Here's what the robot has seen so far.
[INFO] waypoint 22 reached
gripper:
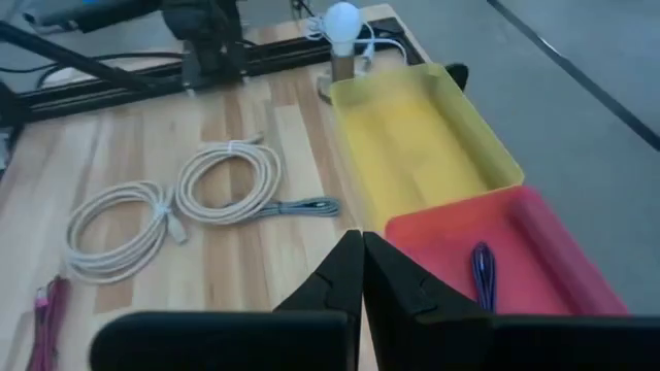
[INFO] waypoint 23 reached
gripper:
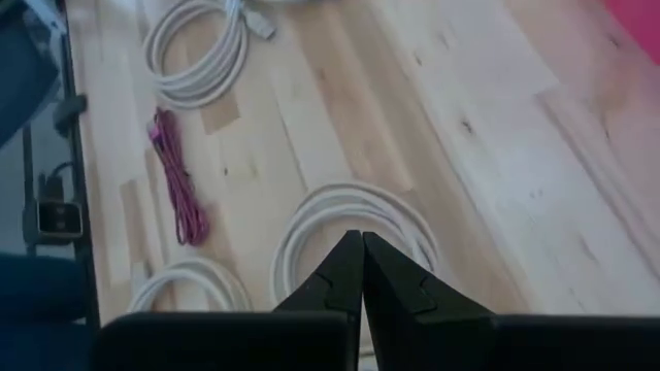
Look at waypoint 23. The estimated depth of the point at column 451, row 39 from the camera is 29.1 cm.
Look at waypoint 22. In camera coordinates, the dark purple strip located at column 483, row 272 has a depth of 38.7 cm.
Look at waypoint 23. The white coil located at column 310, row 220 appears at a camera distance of 30.2 cm.
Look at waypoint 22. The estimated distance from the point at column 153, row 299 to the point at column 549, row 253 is 46.6 cm.
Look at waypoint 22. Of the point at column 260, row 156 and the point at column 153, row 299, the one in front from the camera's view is the point at column 153, row 299.
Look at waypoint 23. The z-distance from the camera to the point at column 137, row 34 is 44.4 cm.
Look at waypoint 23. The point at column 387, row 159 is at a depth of 28.9 cm.
